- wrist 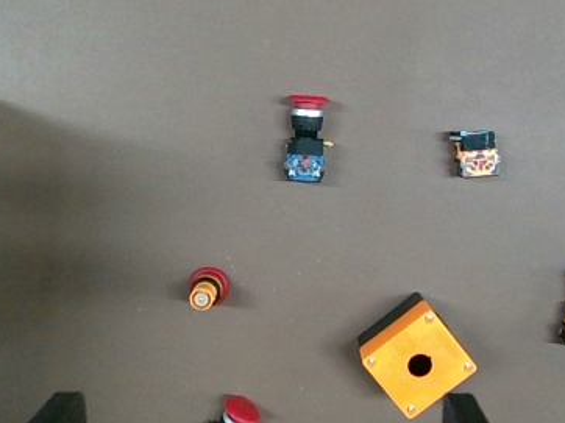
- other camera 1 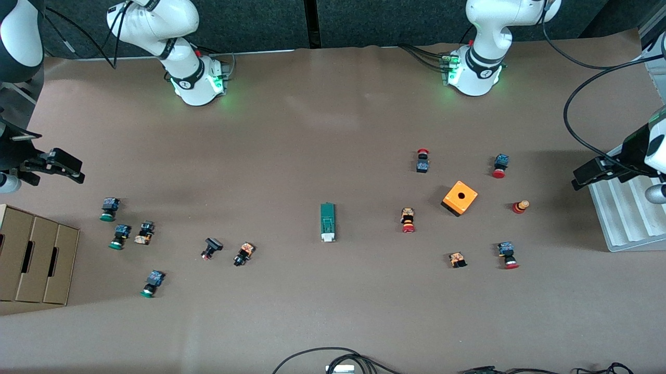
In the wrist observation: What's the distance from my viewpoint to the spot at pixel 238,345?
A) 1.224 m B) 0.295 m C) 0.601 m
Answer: C)
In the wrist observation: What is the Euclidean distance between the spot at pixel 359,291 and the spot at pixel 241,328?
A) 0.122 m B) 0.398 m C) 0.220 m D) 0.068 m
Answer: A)
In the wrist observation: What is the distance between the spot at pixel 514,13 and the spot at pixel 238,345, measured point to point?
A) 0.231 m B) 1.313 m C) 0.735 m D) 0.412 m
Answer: D)
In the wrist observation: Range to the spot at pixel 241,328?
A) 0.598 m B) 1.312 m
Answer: A)
